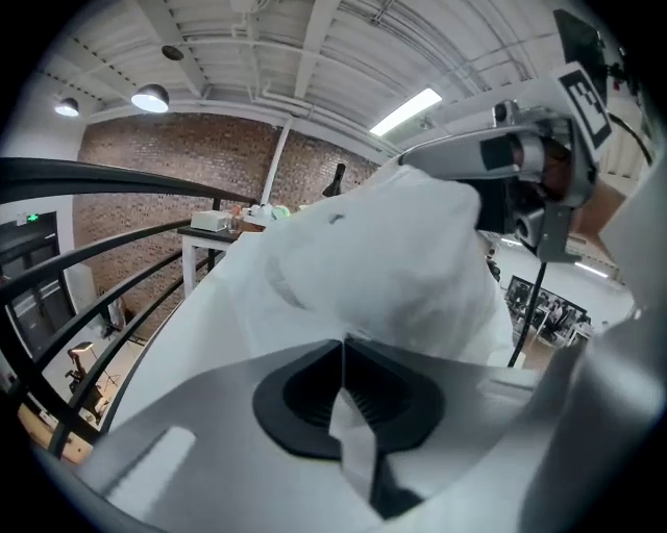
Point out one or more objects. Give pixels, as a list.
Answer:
- pillow [401,251]

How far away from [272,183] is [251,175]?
396 millimetres

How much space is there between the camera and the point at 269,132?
2.15m

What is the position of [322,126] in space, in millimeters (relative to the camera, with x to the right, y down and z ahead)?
(-273, -2500, 2342)

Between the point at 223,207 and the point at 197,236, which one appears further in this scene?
the point at 223,207

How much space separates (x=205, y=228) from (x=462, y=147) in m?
0.91

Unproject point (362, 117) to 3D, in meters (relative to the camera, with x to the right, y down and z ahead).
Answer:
(0.443, -2.637, 2.222)

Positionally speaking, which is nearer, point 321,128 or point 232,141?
point 232,141

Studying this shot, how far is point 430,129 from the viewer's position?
1.61 m

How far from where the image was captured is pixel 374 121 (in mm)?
2238

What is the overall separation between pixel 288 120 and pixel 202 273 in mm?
2704

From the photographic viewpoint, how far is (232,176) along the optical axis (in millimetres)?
2212

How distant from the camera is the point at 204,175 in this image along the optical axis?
202.6cm

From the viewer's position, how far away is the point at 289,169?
2466 millimetres

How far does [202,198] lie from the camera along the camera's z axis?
2.13 m

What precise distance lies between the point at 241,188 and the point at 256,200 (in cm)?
34.4

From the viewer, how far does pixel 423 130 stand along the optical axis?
5.717 feet
